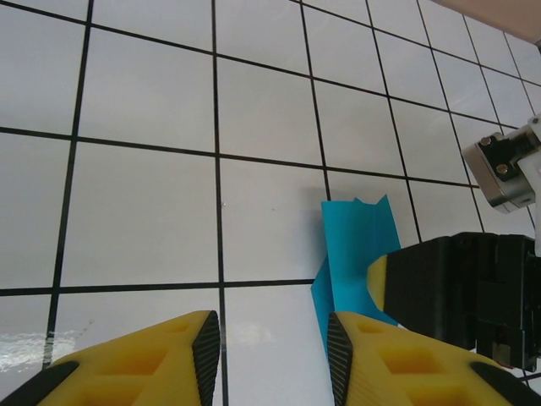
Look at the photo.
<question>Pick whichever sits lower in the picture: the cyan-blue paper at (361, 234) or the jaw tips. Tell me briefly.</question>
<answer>The jaw tips are lower in the picture.</answer>
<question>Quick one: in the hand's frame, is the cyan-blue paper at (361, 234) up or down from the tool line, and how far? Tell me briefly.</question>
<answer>It's 7.1cm down in the gripper's frame.</answer>
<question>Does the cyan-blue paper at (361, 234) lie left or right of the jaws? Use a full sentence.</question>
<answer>Relative to my fingers, the cyan-blue paper at (361, 234) is on my right.</answer>
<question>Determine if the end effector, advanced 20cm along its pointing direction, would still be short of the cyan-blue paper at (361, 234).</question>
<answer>No.</answer>
